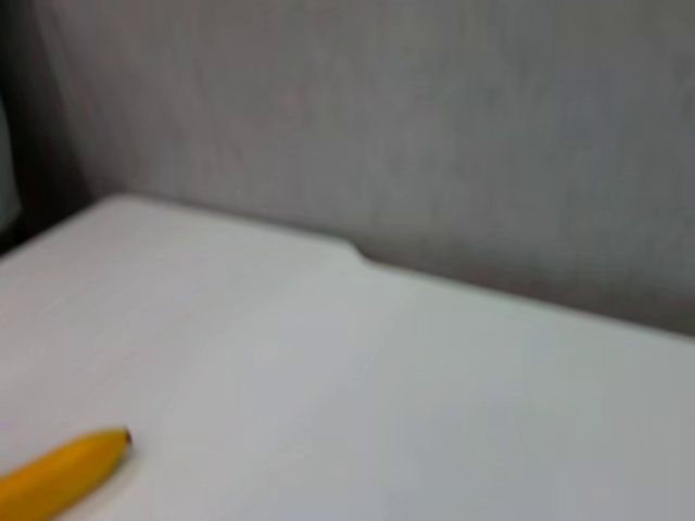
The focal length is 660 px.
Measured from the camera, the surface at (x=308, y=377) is 49.8 centimeters away.
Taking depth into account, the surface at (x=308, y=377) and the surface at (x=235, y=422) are 6.4 centimeters apart.
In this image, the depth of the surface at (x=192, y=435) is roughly 46.7 centimeters.
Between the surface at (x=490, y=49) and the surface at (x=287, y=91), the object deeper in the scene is the surface at (x=287, y=91).
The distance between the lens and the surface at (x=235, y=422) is 47.2 centimeters.
